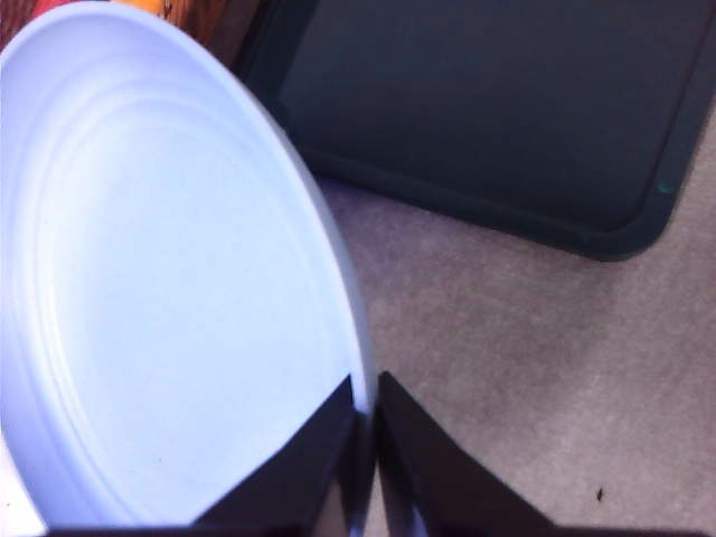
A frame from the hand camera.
What's the camera's distance to the spot at column 209, row 262? Roughly is fine. 6 inches
Straight-line distance, the spot at column 665, row 166 to the spot at column 19, row 170? Roughly is fine. 10 inches
Is distance camera to the spot at column 239, row 452 smaller than 8 inches? Reply YES or NO. YES
How far off is the spot at column 19, row 170 from whoever took this picture? Roughly is fine. 7 inches
quick q: the spot at column 195, row 324 under 3 inches from the cam? Reply YES or NO. NO
Nearer to camera: the spot at column 175, row 441, or the spot at column 460, row 492? the spot at column 460, row 492
What is the distance between the spot at column 460, row 492 and the spot at column 195, row 324, measured point to point? Roughly is fine. 4 inches
